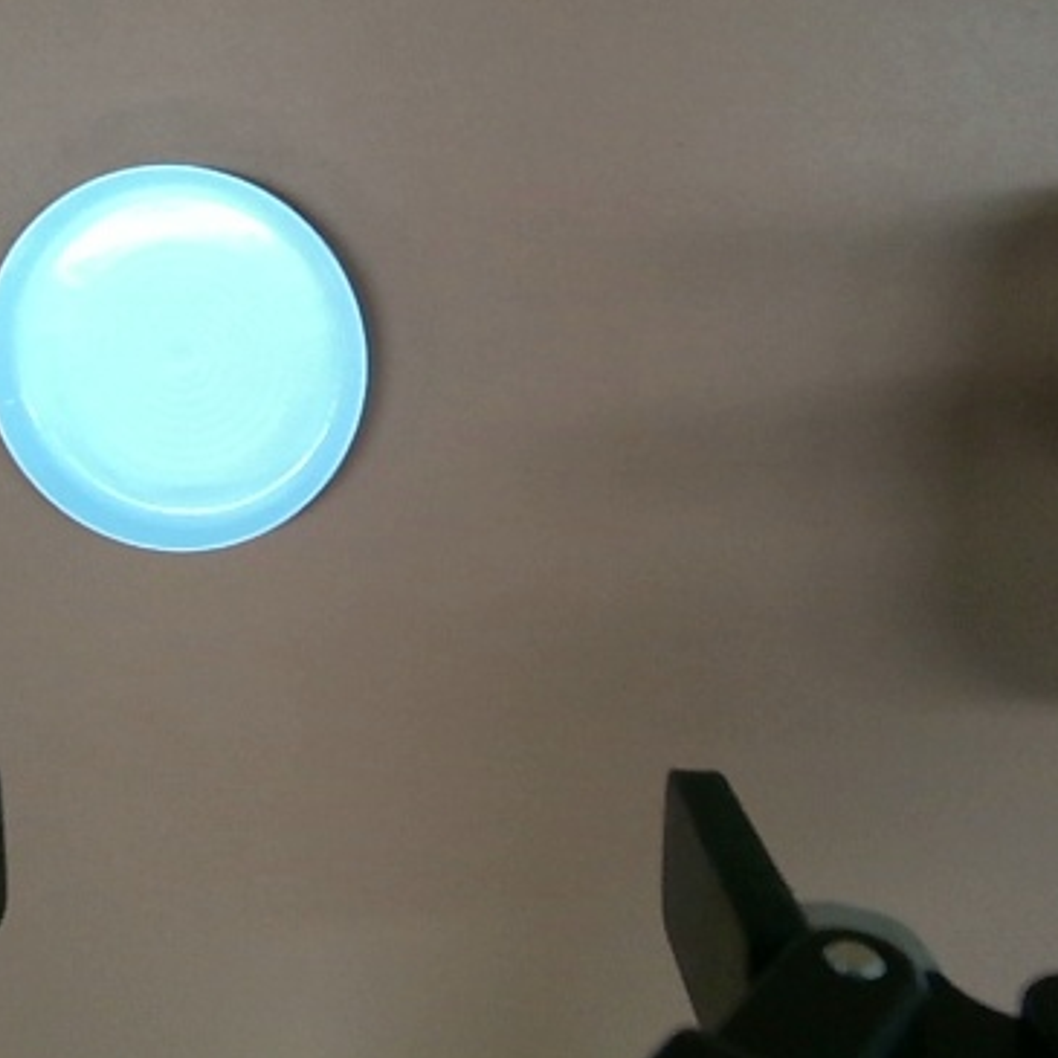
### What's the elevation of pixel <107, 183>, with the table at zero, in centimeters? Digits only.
1.6

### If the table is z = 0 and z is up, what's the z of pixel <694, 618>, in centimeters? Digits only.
0.0

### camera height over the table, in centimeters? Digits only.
54.2

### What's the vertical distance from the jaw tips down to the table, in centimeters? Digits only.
39.2

